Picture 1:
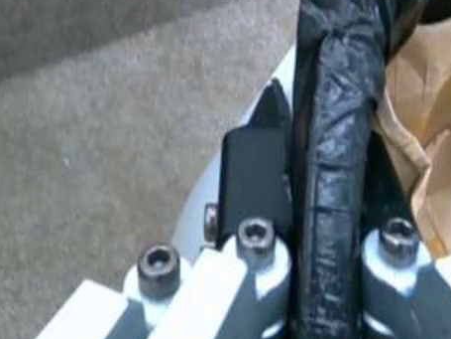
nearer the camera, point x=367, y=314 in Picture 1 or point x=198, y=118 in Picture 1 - point x=367, y=314 in Picture 1
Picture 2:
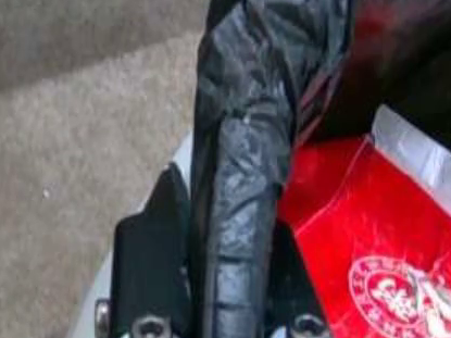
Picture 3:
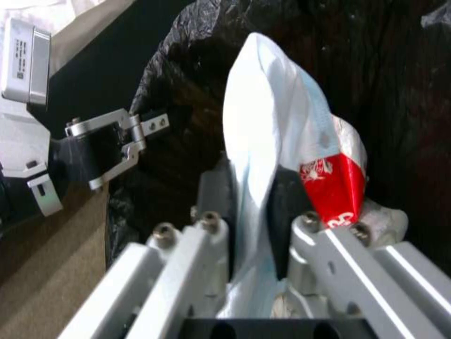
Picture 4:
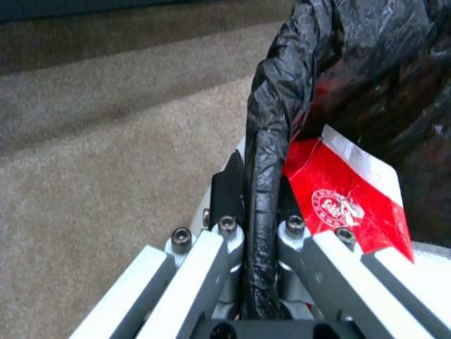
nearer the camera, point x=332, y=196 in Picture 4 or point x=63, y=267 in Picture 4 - point x=332, y=196 in Picture 4
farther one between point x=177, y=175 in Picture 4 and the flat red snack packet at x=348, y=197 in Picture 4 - point x=177, y=175 in Picture 4
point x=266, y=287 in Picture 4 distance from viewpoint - 8.8cm
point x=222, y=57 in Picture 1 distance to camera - 60.3cm
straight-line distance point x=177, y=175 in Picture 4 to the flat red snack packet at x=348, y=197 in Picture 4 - 31.3cm
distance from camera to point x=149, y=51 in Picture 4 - 53.3cm
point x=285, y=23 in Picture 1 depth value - 65.8cm
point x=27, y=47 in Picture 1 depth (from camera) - 53.0cm
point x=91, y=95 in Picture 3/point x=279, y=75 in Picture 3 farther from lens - point x=91, y=95 in Picture 3
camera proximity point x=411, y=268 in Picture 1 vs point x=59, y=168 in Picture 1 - point x=411, y=268 in Picture 1
